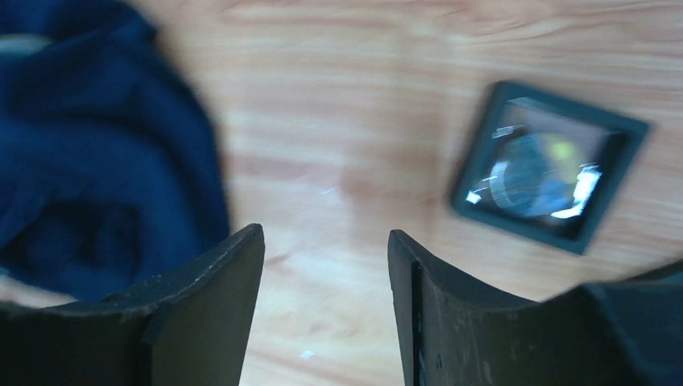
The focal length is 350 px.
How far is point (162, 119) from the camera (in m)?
0.206
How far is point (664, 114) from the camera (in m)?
0.165
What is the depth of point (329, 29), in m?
0.192
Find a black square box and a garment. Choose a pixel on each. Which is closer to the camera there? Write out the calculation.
Black square box: at (553, 149), depth ≈ 16.6 cm
Garment: at (112, 199), depth ≈ 22.6 cm
Depths: 16.6 < 22.6
Closer to the camera: black square box
